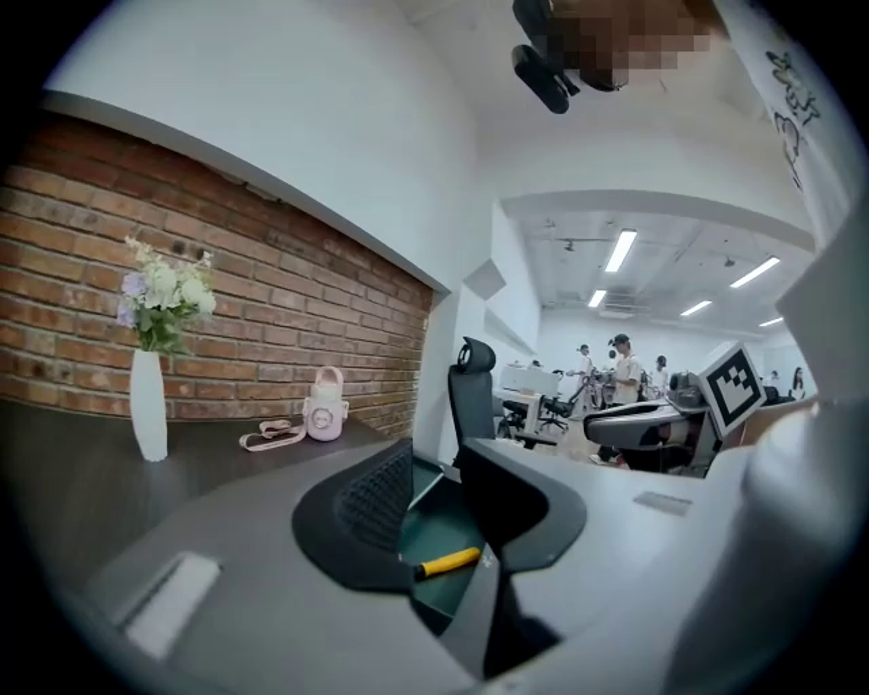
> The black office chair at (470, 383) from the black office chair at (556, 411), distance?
About 3162 mm
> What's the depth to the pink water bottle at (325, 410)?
About 491 mm
